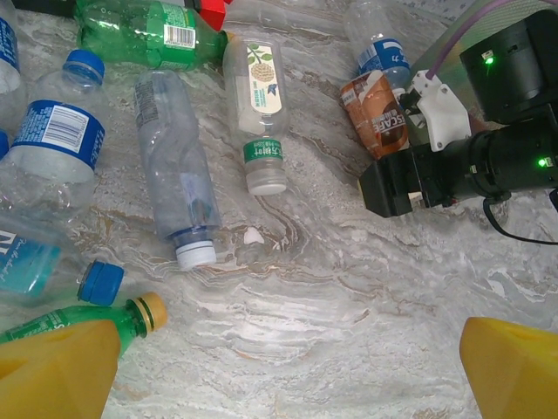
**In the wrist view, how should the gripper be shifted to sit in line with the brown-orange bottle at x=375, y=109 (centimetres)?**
right 10.4 cm and up 0.4 cm

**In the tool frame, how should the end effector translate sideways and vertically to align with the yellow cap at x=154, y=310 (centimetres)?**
left 10.2 cm and down 11.2 cm

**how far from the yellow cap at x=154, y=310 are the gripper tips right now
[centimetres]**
20.3 cm

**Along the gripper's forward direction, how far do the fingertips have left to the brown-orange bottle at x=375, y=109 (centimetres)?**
35.1 cm

